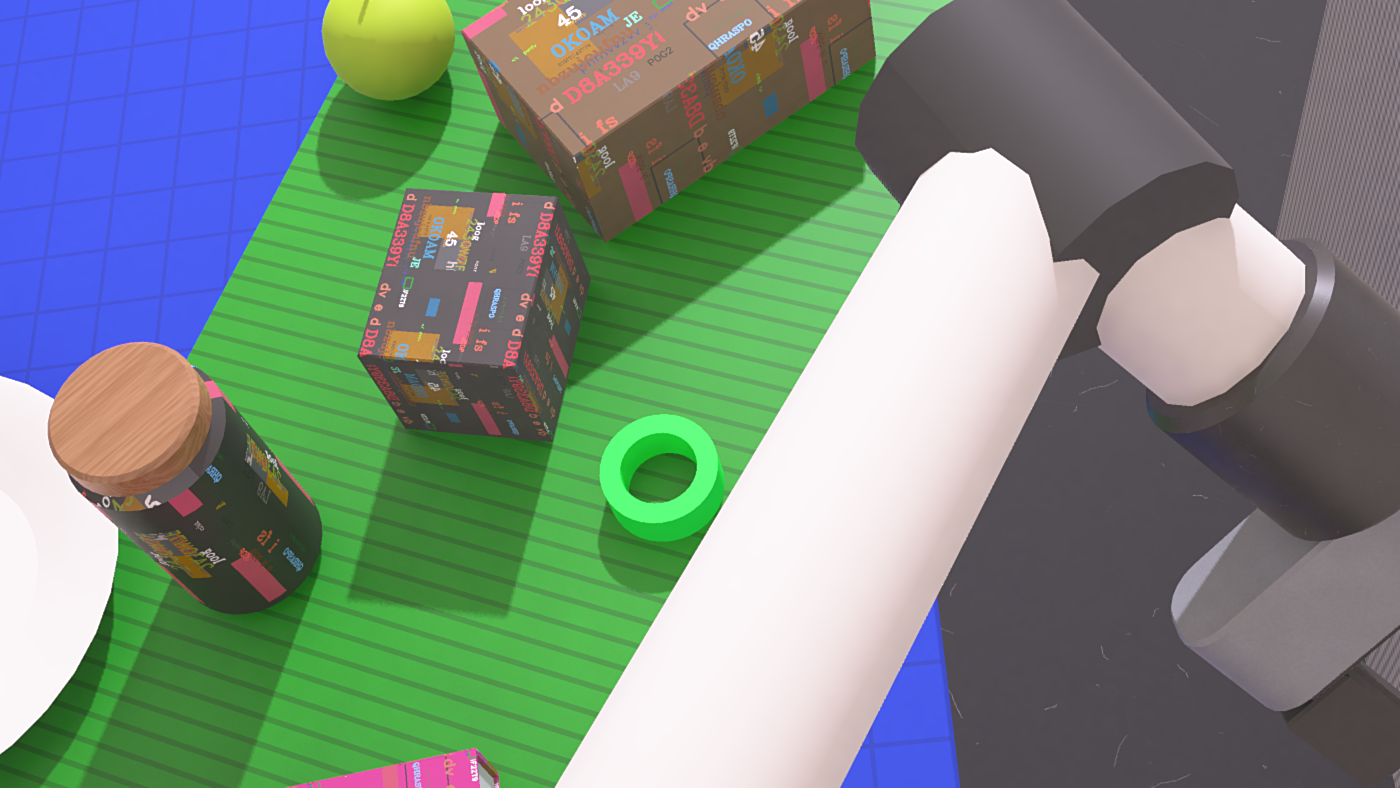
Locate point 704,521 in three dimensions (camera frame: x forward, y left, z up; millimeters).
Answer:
(734, -2, -52)

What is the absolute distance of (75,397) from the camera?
0.66 meters

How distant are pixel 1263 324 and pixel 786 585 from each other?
16.3 centimetres

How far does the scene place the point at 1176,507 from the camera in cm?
162.2

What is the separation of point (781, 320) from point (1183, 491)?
0.95 m

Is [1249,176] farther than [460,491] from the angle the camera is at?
Yes

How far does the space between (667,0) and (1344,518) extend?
1.354 feet

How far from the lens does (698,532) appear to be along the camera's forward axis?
736 mm

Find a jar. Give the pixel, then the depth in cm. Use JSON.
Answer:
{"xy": [185, 477], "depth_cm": 65.4}

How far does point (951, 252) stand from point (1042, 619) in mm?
1224

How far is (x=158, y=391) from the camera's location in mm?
652

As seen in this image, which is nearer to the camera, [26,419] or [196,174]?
[26,419]

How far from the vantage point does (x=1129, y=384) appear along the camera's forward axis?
168.7cm

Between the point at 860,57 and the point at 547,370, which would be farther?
the point at 860,57

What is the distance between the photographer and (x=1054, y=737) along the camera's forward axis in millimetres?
1542

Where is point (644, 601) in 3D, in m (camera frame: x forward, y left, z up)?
(0.725, 0.022, -0.084)

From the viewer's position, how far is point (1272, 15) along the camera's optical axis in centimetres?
185.7

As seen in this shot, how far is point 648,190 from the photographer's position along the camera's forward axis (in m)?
0.80
